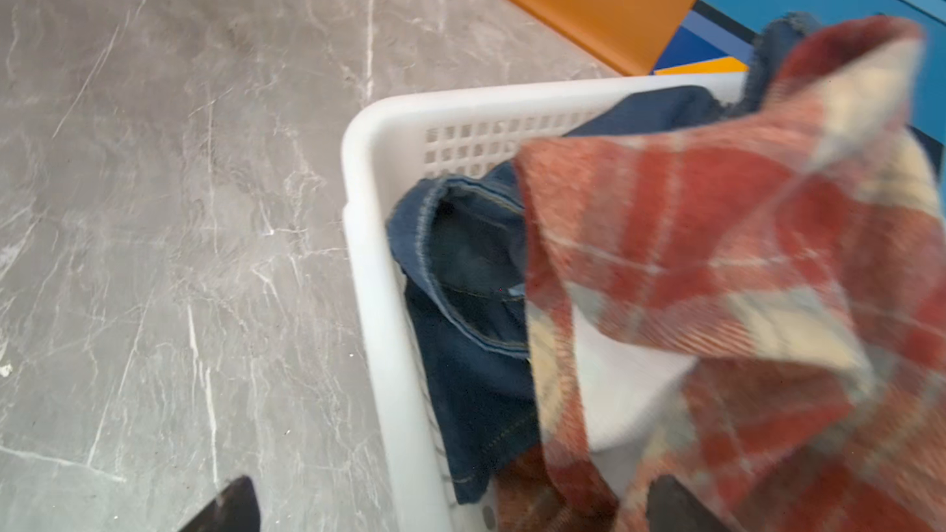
Operator: Which side of the frame, right or left, would you cut away to lose the red-and-cream plaid skirt at x=755, y=249 while keeping the dark blue denim skirt at x=479, y=343?
(A) right (B) left
Robot: (A)
Operator: Of the statements the dark blue denim skirt at x=479, y=343 is nearer or the red-and-cream plaid skirt at x=755, y=249 is nearer, regarding closeness to the lens, which one is an error?
(A) the dark blue denim skirt is nearer (B) the red-and-cream plaid skirt is nearer
Robot: (A)
Operator: If the red-and-cream plaid skirt at x=755, y=249 were turned to face away from the dark blue denim skirt at x=479, y=343, which way would it face in the image, left or right?
(A) left (B) right
Robot: (B)
